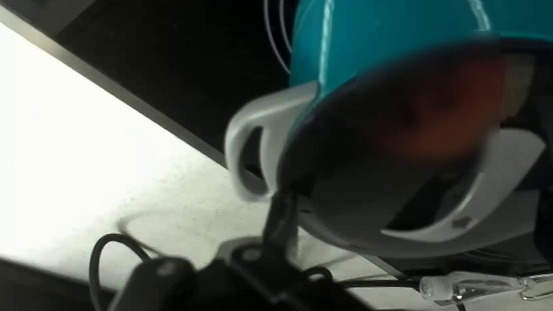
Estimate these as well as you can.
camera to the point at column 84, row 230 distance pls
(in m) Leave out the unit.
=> 0.392
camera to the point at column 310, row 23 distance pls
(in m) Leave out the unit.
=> 0.166
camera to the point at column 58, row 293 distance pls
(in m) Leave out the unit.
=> 0.453
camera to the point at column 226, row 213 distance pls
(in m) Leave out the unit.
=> 0.364
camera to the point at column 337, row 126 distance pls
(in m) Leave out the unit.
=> 0.137
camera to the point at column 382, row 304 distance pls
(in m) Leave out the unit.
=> 0.486
